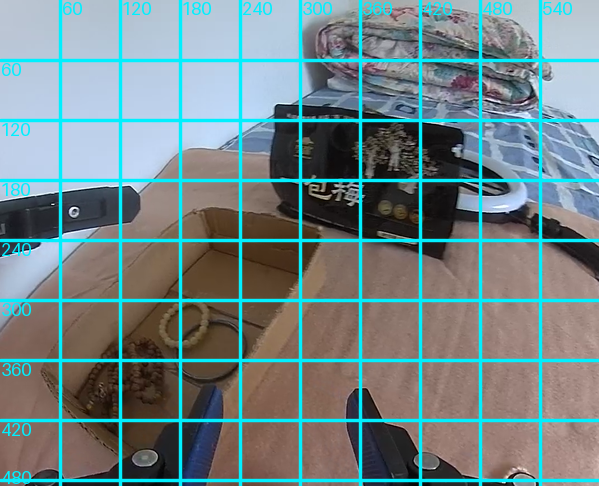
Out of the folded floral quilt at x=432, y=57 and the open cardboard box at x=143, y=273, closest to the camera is the open cardboard box.
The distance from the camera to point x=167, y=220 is 0.503 meters.
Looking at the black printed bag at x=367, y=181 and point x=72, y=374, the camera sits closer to point x=72, y=374.
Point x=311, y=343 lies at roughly 0.305 meters from the camera.
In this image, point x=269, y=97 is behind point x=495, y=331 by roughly 0.637 meters.
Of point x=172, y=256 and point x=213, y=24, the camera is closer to point x=172, y=256.
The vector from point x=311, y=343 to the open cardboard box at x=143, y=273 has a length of 0.191 meters.
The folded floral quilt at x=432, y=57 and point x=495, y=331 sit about 0.941 meters from each other.
